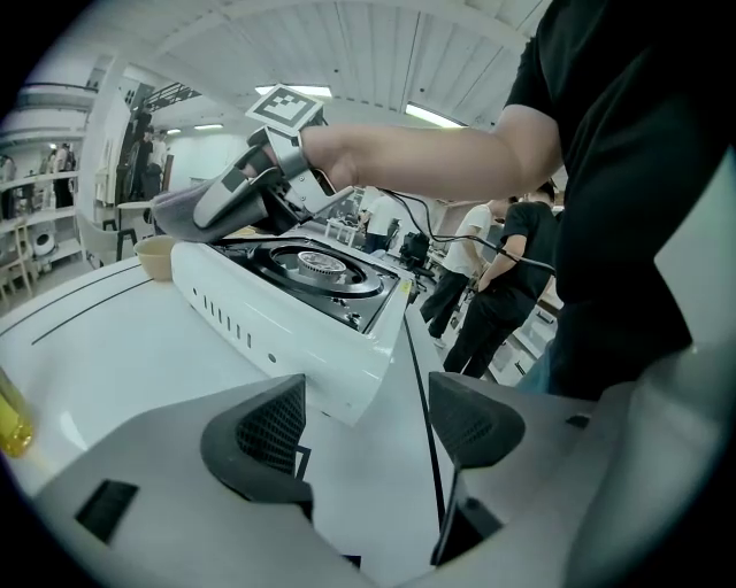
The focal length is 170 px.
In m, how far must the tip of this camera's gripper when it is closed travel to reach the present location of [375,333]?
0.03

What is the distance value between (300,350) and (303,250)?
0.20 metres

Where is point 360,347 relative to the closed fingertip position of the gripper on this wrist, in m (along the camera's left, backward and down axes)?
(0.013, -0.002, -0.017)

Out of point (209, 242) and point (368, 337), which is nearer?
point (368, 337)

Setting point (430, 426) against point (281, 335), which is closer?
point (281, 335)

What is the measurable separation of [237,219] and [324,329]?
16.8 cm

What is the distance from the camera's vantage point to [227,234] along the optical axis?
170mm

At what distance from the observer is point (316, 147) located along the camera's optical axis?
0.15m

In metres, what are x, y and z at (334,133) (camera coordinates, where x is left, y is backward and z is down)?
(0.039, -0.152, -0.177)

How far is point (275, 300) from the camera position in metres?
0.12

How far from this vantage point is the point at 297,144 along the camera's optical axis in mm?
140

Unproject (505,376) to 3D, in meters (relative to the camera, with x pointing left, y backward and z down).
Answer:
(-1.489, -1.506, 0.915)

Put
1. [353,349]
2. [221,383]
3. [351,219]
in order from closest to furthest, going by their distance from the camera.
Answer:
[353,349]
[221,383]
[351,219]

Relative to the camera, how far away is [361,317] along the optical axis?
0.493 ft

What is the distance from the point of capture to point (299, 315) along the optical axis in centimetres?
12.0

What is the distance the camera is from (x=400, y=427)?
0.562ft

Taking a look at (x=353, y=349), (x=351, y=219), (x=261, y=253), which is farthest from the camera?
(x=351, y=219)

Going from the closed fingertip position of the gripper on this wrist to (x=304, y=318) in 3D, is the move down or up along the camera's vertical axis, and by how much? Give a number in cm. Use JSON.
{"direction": "up", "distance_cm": 3.5}

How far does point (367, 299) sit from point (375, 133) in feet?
0.63

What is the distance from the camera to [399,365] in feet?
0.89

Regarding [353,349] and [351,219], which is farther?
[351,219]

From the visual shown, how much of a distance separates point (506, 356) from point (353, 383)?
7.433ft

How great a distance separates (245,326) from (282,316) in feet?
0.16

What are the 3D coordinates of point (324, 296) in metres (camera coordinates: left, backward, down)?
(0.042, -0.163, 0.004)

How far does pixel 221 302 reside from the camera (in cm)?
14.2

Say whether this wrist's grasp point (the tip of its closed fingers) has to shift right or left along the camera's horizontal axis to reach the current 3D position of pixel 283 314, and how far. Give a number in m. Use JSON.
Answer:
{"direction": "left", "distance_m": 0.072}
